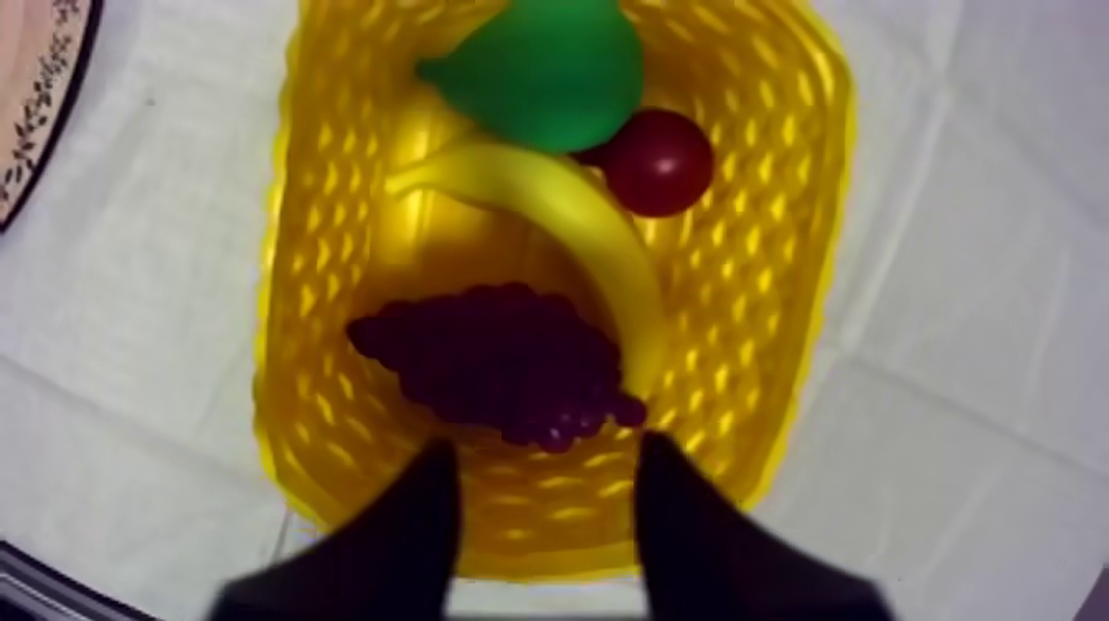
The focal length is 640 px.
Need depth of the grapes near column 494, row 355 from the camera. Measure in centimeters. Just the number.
24.2
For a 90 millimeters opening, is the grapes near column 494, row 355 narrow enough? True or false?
true
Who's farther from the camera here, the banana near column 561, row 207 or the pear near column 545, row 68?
banana
